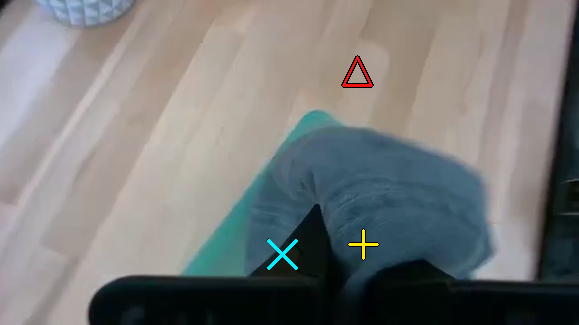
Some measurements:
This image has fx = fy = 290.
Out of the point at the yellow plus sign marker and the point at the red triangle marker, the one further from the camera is the point at the red triangle marker.
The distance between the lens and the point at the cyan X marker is seven centimetres.
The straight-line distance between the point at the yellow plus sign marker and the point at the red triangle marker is thirty-five centimetres.
